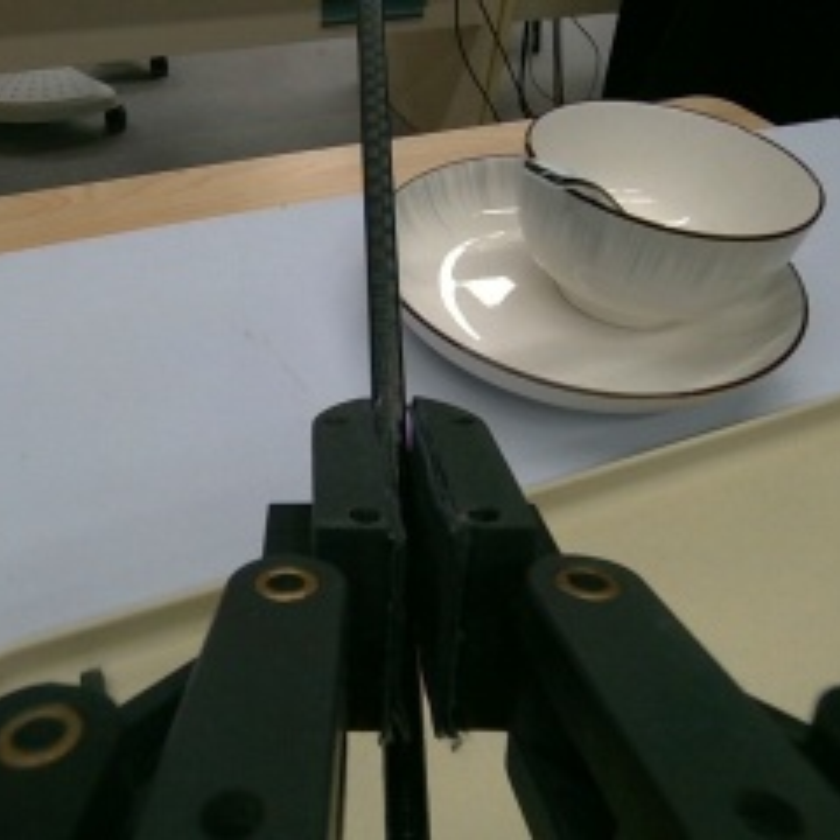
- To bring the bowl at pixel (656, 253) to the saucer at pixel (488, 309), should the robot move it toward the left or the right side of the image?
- left
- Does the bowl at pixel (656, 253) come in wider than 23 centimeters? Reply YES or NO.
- NO
